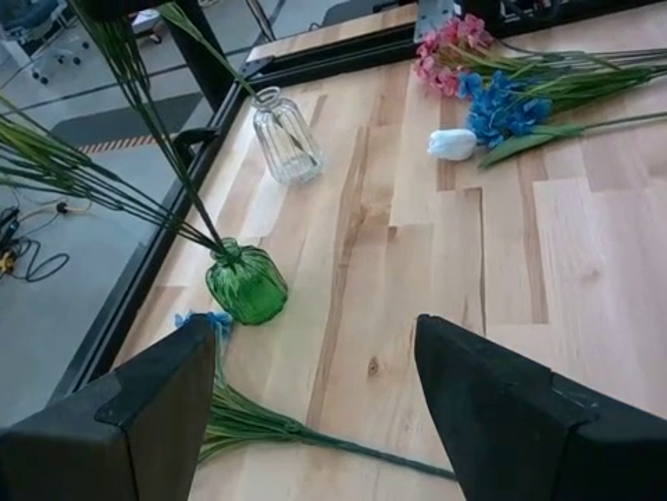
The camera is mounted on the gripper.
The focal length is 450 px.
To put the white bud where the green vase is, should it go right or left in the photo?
left
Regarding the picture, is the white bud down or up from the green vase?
up
